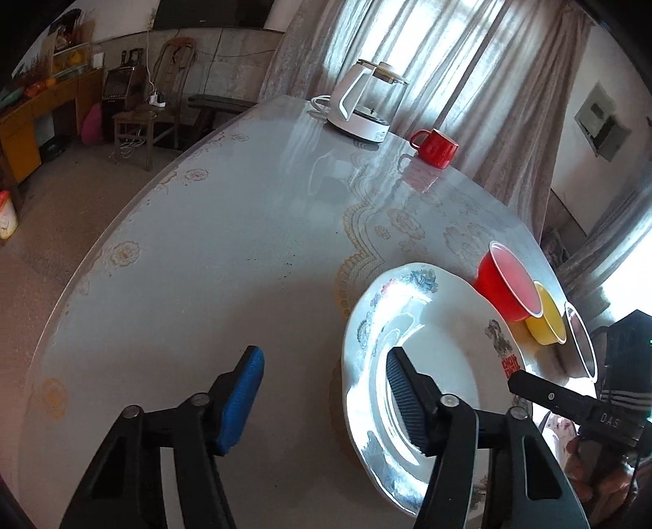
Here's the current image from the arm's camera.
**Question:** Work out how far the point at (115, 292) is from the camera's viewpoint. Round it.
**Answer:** ~13 centimeters.

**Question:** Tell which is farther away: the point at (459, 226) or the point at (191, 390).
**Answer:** The point at (459, 226).

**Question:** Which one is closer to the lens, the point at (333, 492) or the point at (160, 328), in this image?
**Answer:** The point at (333, 492).

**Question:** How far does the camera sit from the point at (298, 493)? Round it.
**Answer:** ~10 centimeters.

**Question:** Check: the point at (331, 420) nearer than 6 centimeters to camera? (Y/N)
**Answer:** N.

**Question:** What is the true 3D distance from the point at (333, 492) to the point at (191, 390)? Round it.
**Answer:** ~10 centimeters.

